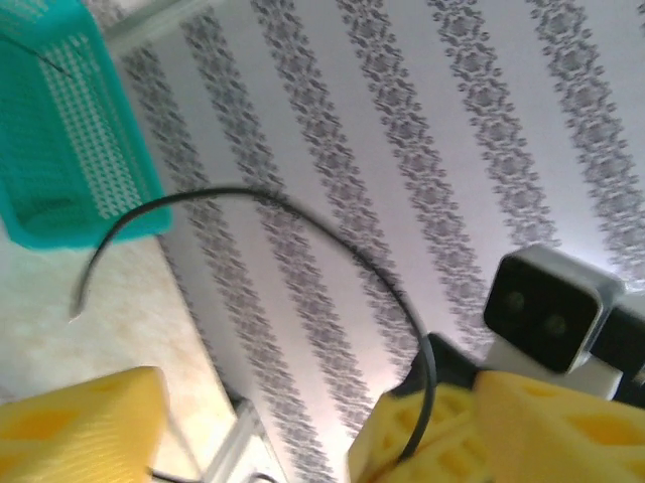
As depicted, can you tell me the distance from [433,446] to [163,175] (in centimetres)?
73.5

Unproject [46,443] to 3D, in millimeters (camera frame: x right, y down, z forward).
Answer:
(-42, 31, 61)

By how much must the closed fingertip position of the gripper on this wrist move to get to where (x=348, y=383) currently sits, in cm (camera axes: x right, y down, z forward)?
(6.2, 23.5, 67.3)

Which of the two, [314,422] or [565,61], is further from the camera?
[314,422]

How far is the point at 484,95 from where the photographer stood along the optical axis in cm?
64.0

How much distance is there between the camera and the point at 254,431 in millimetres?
787

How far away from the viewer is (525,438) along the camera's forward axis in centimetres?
7.4

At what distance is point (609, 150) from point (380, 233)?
0.383 m

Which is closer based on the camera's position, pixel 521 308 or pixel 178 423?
pixel 521 308

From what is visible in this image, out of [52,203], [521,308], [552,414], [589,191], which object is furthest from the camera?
[589,191]

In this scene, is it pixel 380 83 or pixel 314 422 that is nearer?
pixel 380 83

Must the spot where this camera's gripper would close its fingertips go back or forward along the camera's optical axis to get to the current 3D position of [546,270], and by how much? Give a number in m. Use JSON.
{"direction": "forward", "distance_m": 0.066}

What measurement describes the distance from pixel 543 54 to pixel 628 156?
209mm

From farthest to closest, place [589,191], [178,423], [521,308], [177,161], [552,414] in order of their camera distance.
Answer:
[177,161] → [589,191] → [178,423] → [521,308] → [552,414]

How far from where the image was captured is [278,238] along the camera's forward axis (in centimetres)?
74.3

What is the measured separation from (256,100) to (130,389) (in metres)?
0.694

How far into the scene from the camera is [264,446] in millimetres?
800

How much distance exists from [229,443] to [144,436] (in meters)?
0.688

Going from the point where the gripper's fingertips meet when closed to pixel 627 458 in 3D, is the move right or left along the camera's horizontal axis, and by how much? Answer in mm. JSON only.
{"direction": "right", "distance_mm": 46}

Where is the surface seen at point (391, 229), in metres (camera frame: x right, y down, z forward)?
(0.134, -0.026, 0.704)

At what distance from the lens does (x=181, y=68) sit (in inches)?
28.35

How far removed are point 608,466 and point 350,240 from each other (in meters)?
0.666

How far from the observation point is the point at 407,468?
130 millimetres

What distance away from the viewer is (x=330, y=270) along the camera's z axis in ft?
2.415

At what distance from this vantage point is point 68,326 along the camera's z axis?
0.472 meters

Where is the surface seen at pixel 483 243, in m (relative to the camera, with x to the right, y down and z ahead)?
(0.288, -0.003, 0.681)

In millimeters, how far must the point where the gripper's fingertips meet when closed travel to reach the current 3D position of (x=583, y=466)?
53
